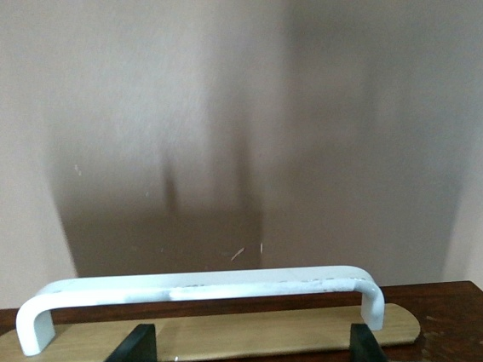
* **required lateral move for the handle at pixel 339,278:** right
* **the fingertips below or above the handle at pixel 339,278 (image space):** below
